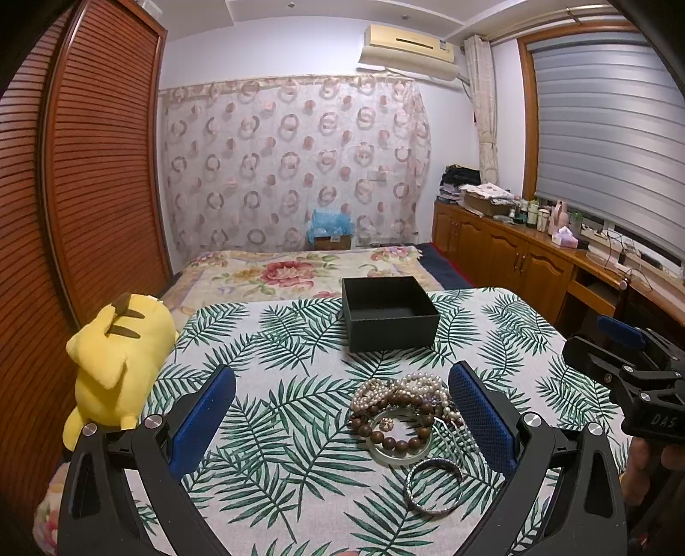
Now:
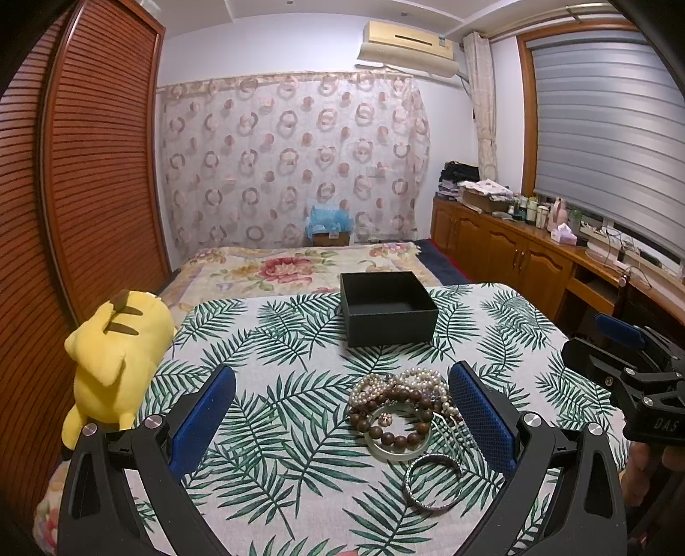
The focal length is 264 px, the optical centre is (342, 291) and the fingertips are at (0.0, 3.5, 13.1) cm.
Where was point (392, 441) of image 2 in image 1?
[393, 446]
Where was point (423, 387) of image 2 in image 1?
[424, 392]
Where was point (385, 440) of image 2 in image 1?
[386, 444]
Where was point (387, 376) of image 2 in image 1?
[389, 381]
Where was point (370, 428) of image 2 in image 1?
[371, 433]
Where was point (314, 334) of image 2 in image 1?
[316, 339]
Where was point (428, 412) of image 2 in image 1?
[429, 417]
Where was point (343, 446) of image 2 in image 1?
[345, 451]
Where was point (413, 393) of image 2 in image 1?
[414, 398]
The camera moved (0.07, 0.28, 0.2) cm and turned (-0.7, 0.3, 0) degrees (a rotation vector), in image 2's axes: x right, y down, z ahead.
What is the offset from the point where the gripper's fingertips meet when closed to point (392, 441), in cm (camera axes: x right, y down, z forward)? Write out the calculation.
Same point in image 1: (393, 446)
Lens distortion: too large to triangulate
Estimated depth: about 22.3 cm
Right of the camera: about 4.9 cm
Down from the camera: about 14.6 cm
From the fingertips = (right, down, depth) - fingertips = (4.9, 14.6, 22.3) - (0.0, 3.5, 13.1) = (4.9, 11.1, 9.2) cm
If I closed now, would that point be between the fingertips? no
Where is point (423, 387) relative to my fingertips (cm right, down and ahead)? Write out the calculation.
Same point in image 1: (424, 392)
Lens distortion: small
With the camera's turn undone = (424, 392) rotated by (0.7, -0.3, 0) degrees = (422, 388)
Shift in x = 422 - 423 = -1 px, too small to triangulate
Estimated depth: about 28.4 cm
Right of the camera: about 9.5 cm
Down from the camera: about 11.3 cm
From the fingertips = (right, down, depth) - fingertips = (9.5, 11.3, 28.4) - (0.0, 3.5, 13.1) = (9.5, 7.8, 15.3) cm
If I closed now, would that point be between the fingertips? no
